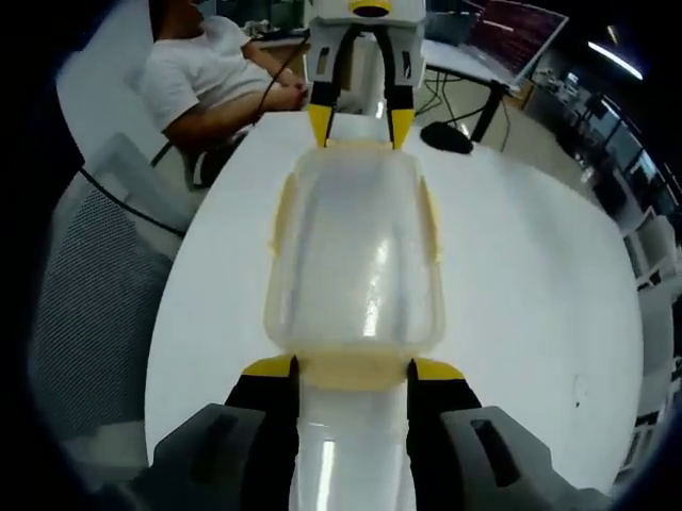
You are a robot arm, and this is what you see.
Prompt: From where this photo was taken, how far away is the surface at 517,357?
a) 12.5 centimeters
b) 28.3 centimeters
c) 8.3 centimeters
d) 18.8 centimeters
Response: d)

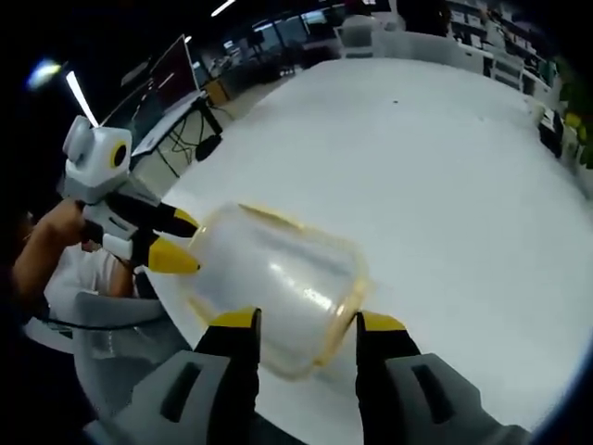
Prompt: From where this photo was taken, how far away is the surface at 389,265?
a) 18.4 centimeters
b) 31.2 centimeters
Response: a)

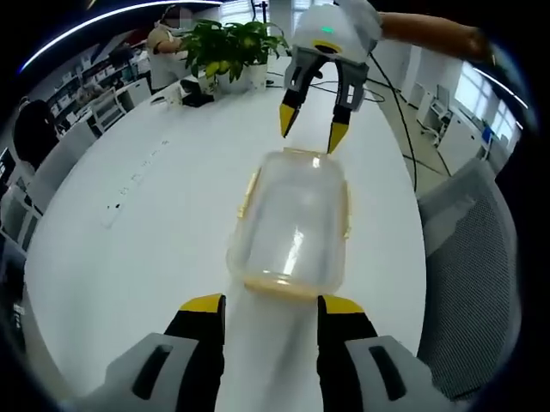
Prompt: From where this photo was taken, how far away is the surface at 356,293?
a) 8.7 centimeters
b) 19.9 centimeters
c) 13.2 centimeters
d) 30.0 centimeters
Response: b)

